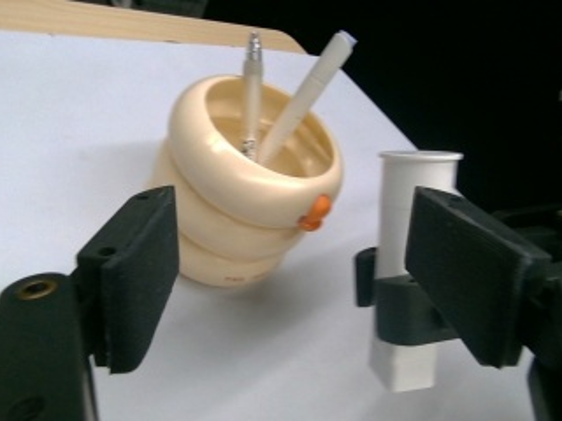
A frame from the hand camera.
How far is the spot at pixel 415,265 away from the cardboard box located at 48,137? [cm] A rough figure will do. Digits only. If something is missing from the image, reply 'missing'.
missing
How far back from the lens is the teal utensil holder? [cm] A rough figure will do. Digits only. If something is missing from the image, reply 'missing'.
missing
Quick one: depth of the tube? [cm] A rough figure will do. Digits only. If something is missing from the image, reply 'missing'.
15
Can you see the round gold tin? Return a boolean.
False
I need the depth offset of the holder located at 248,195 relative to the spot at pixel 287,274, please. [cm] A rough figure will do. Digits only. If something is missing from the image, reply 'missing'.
-10
